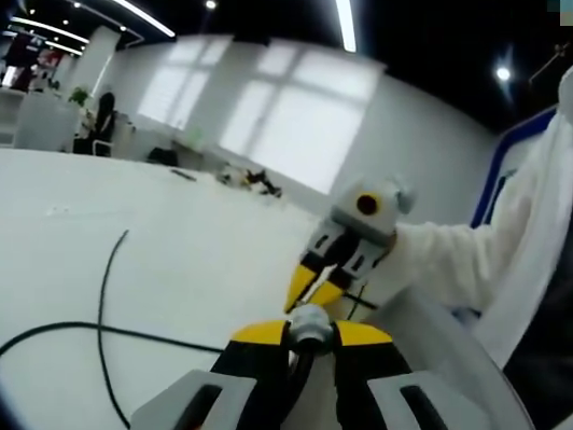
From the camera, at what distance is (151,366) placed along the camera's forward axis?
8.09 inches

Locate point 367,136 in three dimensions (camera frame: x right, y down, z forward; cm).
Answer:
(85.4, -84.9, 223.1)

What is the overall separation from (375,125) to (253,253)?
2.124 metres

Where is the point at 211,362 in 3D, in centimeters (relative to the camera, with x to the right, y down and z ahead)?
(-11.3, 20.8, 26.5)

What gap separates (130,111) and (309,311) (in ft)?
15.146

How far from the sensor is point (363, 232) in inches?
10.08

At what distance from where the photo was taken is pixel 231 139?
8.724 feet

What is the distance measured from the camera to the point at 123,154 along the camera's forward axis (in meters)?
2.088

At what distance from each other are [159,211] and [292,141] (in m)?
2.031

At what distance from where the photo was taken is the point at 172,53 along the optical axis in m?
2.864

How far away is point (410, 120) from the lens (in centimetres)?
208.3

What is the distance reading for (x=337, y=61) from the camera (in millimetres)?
2259

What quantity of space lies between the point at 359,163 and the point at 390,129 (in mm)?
525

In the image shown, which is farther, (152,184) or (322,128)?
(322,128)

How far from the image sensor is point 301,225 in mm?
1375

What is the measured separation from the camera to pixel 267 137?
8.327 feet

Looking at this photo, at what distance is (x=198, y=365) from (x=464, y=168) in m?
2.767

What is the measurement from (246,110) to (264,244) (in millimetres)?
2285

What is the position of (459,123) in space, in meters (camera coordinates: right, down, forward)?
(1.944, -1.077, 1.902)

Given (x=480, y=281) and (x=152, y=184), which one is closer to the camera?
(x=480, y=281)

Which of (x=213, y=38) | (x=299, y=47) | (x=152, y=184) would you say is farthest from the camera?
(x=213, y=38)

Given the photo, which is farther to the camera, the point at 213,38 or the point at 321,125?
the point at 213,38

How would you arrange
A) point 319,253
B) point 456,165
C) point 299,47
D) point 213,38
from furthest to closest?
point 213,38
point 299,47
point 456,165
point 319,253
